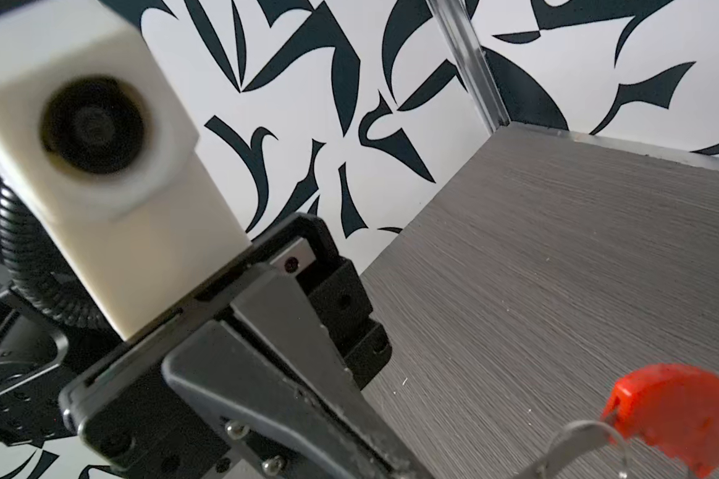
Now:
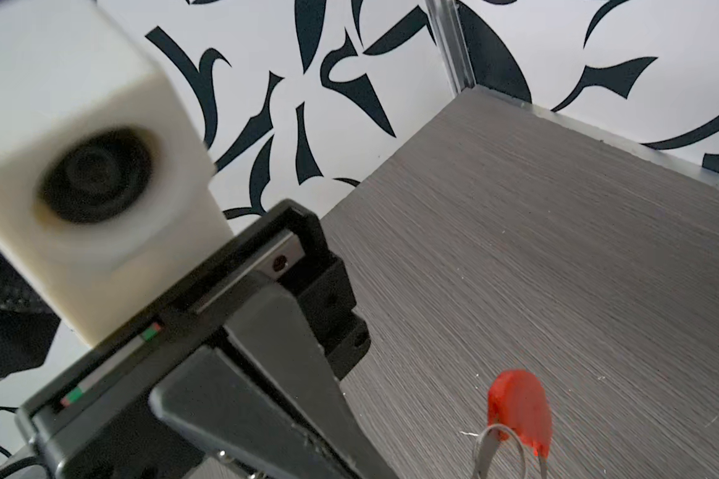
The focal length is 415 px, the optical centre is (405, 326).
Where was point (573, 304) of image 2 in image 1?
[630, 327]
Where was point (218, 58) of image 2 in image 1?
[266, 135]
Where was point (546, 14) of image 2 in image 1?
[571, 42]
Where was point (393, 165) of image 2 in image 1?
[433, 209]
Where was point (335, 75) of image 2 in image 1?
[372, 134]
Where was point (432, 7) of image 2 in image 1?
[460, 58]
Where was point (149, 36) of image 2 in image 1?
[207, 124]
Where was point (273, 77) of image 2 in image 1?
[316, 144]
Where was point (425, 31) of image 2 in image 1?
[456, 80]
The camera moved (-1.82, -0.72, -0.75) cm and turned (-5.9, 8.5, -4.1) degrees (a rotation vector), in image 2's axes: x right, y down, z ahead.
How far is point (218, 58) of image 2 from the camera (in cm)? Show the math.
Match in image 1: (266, 135)
Lens distortion: small, but non-square pixels can throw off triangulation
Estimated depth: about 53.5 cm
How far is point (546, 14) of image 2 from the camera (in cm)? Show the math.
Match in image 1: (571, 42)
Lens distortion: small, but non-square pixels can throw off triangulation
Estimated depth: about 48.7 cm
